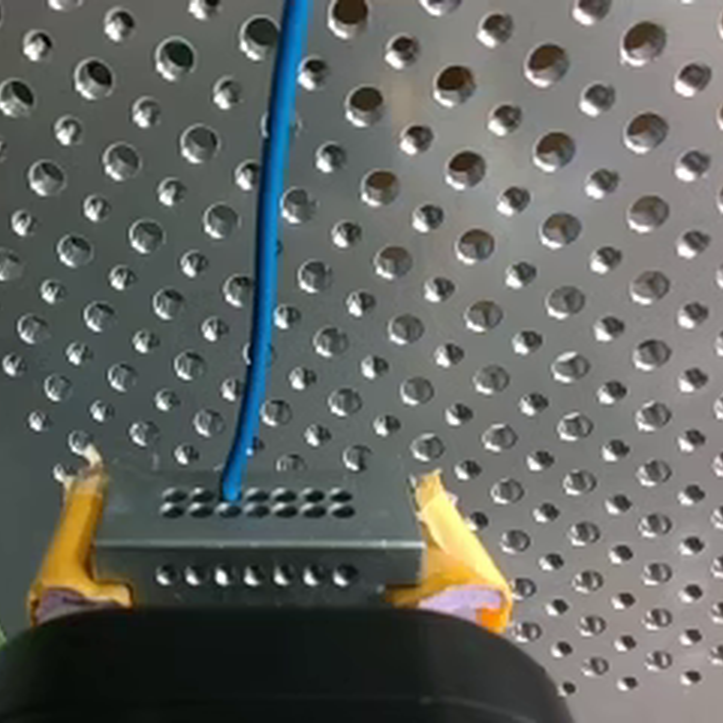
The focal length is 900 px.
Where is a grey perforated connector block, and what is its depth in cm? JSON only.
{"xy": [317, 543], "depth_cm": 11.0}
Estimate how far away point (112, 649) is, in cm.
8.0
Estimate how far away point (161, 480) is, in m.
0.123
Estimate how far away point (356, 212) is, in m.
0.224
